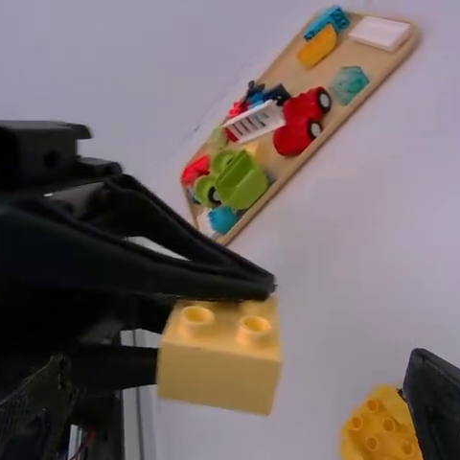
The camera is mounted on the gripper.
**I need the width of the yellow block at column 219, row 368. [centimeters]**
3.2 centimeters

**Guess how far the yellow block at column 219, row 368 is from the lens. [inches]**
3.9 inches

